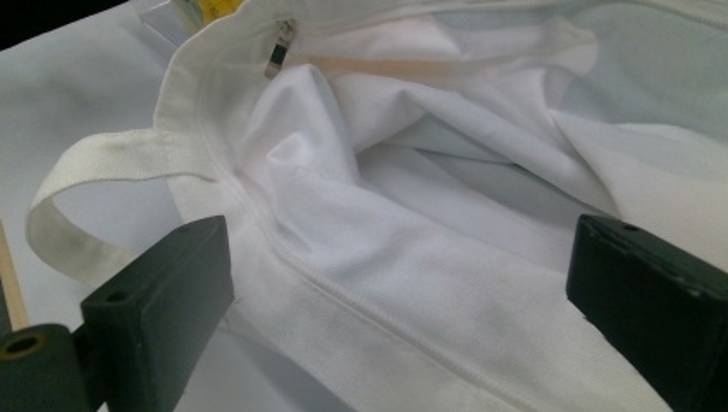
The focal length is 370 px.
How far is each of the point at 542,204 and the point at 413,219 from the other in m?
0.10

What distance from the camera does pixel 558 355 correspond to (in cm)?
11.9

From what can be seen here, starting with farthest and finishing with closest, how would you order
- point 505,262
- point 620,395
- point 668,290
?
point 505,262
point 620,395
point 668,290

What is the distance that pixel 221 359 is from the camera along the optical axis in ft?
0.57

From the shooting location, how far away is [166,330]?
66 mm

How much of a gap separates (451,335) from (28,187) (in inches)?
12.61

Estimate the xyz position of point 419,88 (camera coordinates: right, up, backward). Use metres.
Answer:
(0.030, 0.063, -0.203)

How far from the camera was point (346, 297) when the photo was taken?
0.12 meters

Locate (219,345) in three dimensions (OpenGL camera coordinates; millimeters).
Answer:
(-69, -67, -178)

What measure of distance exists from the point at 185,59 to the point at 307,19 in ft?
0.24

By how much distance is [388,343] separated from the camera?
0.12m

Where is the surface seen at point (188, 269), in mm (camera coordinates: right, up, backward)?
(-35, -13, -73)

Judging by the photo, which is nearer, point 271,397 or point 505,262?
point 505,262

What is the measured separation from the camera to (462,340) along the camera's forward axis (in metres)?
0.12

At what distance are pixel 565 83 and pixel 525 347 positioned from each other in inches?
5.84

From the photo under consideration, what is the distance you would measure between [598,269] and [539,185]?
0.436 ft

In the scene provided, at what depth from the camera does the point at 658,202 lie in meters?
0.14

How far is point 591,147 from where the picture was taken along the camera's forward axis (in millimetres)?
170

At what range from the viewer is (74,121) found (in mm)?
317

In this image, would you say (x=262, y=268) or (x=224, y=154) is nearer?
(x=262, y=268)

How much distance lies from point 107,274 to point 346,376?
149 millimetres

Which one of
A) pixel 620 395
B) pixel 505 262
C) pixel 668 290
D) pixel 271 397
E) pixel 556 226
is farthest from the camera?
pixel 556 226

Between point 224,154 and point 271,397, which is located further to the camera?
point 224,154
